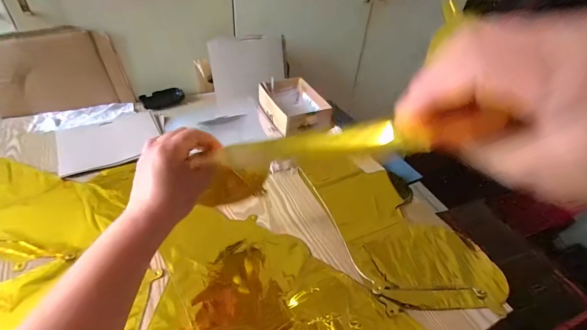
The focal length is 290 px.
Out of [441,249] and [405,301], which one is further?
[441,249]

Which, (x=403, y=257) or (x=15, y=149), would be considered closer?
(x=403, y=257)

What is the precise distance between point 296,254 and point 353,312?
0.118 meters

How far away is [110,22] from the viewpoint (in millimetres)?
688

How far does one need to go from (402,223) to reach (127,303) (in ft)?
1.435

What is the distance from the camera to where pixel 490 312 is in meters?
0.417

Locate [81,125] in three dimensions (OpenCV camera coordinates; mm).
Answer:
(-505, -95, 703)

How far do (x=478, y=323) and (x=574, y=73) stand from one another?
419mm

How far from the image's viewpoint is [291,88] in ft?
2.682

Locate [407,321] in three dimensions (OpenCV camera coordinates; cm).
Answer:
(15.5, 21.3, 40.2)

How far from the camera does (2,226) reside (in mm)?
478

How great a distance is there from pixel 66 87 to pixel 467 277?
3.140 feet

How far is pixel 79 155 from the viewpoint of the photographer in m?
0.611

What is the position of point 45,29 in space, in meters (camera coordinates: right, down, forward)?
(-0.538, -0.295, 0.640)

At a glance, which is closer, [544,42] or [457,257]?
[544,42]

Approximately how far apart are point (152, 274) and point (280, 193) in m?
0.251

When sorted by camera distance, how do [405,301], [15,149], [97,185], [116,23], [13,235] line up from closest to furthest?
[405,301] → [13,235] → [97,185] → [15,149] → [116,23]

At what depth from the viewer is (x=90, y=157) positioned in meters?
0.614

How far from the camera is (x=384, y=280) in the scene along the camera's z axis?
44.2cm

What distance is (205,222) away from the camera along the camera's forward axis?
0.502 metres

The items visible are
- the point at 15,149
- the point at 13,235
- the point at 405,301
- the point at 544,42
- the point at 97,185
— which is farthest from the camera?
the point at 15,149

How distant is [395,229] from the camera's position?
1.714ft

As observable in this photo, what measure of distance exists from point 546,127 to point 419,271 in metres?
0.393
